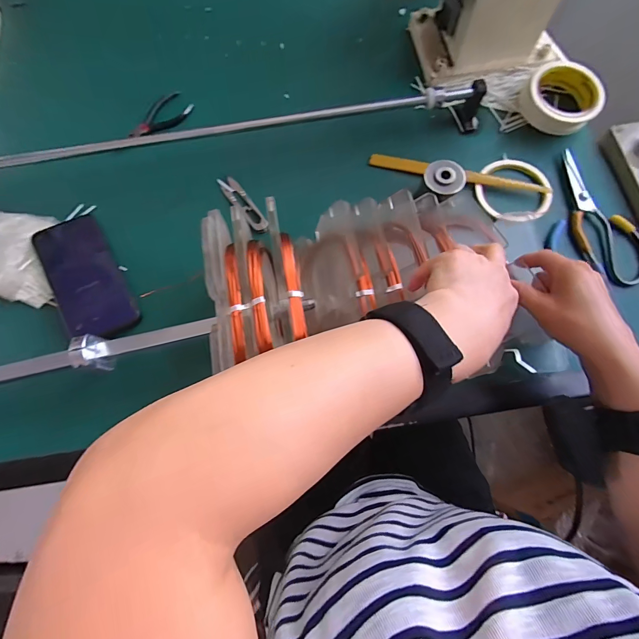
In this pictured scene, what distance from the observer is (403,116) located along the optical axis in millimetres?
495

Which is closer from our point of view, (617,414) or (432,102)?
(617,414)

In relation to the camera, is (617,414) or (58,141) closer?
(617,414)

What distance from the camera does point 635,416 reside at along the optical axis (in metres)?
0.277

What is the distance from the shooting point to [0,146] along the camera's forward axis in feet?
2.497

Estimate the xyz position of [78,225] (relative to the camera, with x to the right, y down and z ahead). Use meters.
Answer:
(-0.306, -0.119, 0.437)

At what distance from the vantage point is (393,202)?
0.361 meters

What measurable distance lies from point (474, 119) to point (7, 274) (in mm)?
633

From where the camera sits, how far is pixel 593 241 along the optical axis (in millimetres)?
422

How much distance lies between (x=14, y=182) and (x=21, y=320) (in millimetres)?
246

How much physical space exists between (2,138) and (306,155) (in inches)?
28.39

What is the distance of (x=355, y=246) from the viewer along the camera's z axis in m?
0.335

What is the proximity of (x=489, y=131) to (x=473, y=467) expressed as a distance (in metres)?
0.496

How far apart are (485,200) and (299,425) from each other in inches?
16.27

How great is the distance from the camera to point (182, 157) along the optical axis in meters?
0.598

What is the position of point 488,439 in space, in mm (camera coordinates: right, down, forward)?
(549, 392, 1119)

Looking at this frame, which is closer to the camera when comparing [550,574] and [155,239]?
[550,574]

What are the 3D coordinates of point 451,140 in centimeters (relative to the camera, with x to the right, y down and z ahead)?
(18.5, -25.2, 48.3)

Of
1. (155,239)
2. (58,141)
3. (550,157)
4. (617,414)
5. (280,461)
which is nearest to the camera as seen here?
(280,461)

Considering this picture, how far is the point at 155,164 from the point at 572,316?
64.5cm

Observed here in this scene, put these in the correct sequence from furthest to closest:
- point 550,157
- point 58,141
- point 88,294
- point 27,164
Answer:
point 58,141 > point 27,164 > point 550,157 > point 88,294

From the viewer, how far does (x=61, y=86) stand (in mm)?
733

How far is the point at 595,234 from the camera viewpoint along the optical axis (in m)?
0.424
